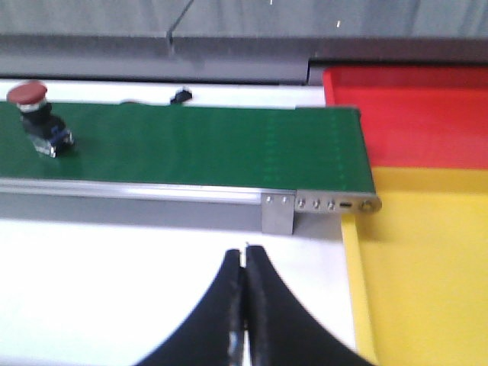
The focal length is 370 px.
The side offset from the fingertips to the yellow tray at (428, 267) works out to 179 millimetres right.
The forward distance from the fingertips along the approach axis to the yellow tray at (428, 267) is 221 millimetres.
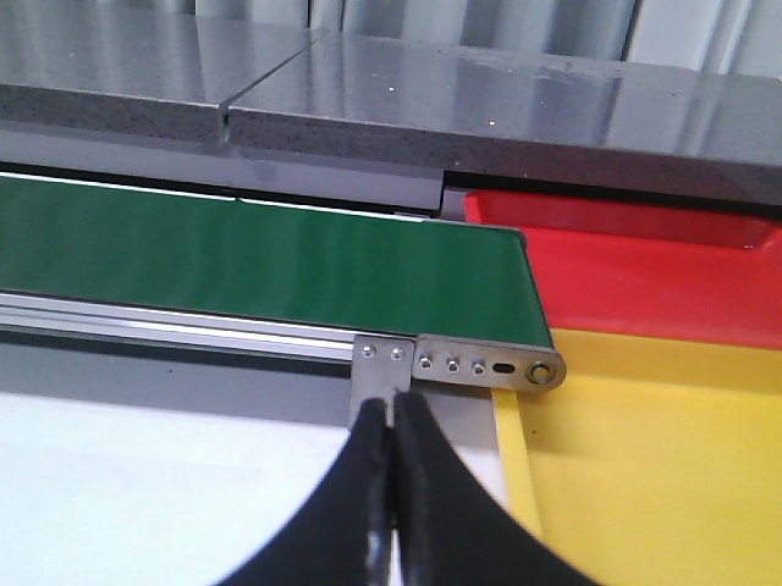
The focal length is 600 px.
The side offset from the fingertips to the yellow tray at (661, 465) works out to 152 millimetres right.
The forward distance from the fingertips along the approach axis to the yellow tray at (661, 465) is 191 millimetres.
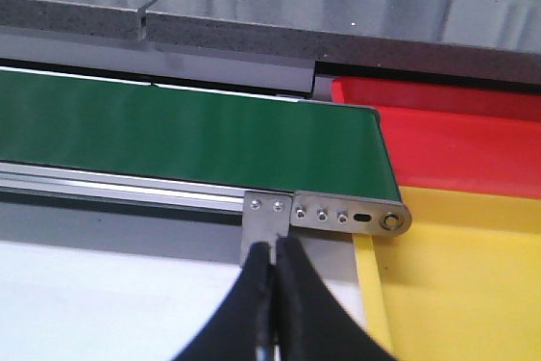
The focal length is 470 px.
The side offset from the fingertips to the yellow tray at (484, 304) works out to 147 millimetres right.
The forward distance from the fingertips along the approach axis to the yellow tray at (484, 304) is 181 millimetres.
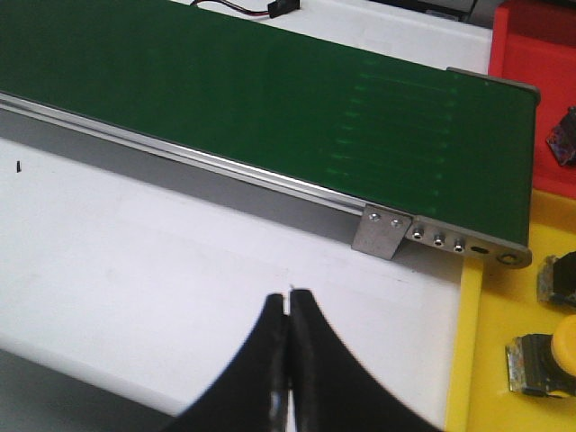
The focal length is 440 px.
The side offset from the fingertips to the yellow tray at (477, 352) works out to 136 millimetres right.
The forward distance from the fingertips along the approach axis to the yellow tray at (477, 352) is 171 millimetres.
